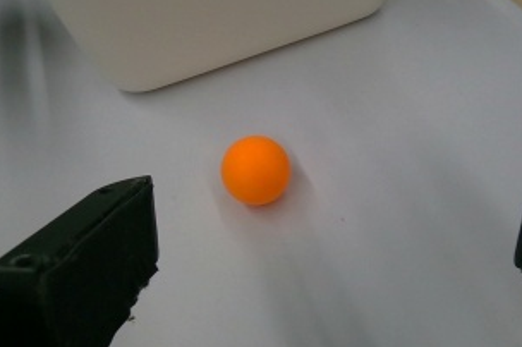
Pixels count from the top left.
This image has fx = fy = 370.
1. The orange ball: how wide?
1.5 inches
